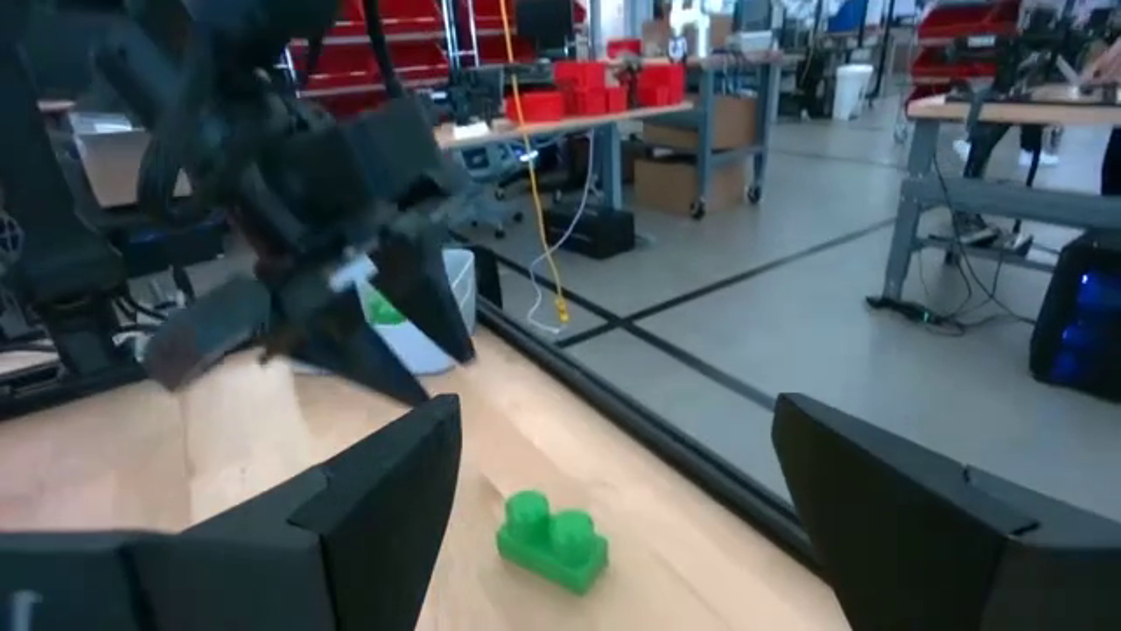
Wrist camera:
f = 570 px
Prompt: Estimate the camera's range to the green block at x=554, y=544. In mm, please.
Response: The camera is 322 mm from the green block at x=554, y=544.

